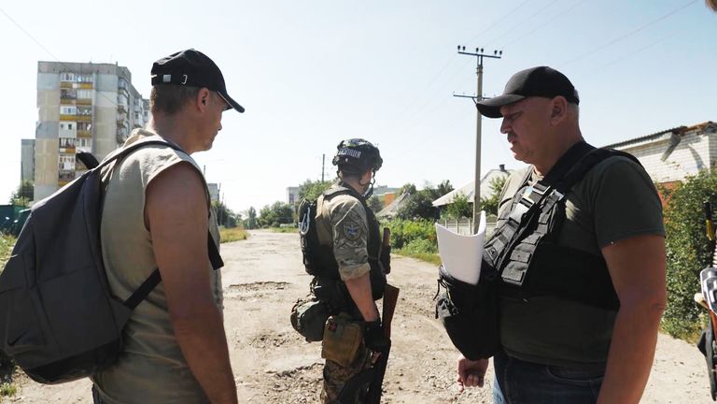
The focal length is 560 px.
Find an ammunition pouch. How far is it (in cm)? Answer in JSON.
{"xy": [470, 312], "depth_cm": 162.0}
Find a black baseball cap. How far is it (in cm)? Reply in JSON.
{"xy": [529, 88], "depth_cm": 162.9}
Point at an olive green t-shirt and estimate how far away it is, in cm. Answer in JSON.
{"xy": [586, 231], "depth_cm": 145.7}
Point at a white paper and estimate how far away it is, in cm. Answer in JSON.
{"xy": [462, 252], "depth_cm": 158.8}
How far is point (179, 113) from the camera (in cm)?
155.5
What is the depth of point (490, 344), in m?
1.657
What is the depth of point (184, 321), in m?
1.295
